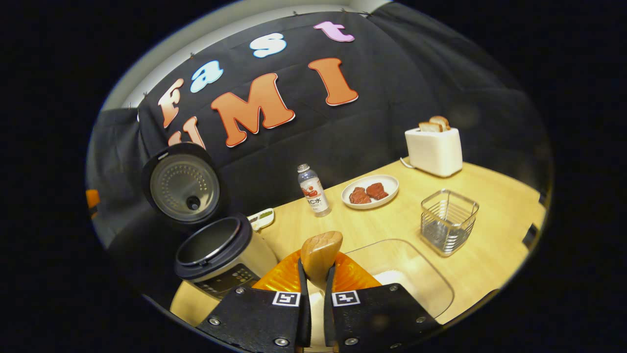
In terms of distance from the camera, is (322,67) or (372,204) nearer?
(372,204)

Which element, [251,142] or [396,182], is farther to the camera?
[251,142]

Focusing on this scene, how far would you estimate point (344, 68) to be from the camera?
56.1 cm

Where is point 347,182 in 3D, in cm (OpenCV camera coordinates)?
(14.4, 1.5, 72.4)

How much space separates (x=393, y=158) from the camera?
28.81 inches

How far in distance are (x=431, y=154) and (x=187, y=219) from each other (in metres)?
0.756

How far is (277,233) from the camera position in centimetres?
50.3

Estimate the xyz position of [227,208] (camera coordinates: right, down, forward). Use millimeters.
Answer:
(-242, 88, 378)

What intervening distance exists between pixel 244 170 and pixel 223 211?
0.374 metres

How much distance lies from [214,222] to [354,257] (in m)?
0.362

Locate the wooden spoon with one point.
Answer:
(321, 252)

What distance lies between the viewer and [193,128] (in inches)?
23.28

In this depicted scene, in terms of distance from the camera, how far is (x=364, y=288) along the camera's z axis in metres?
0.063

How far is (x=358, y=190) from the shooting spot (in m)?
0.554

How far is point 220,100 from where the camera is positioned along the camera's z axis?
561 mm

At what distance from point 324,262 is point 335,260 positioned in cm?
1.8

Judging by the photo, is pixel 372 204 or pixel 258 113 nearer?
pixel 372 204

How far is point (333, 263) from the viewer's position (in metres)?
0.095
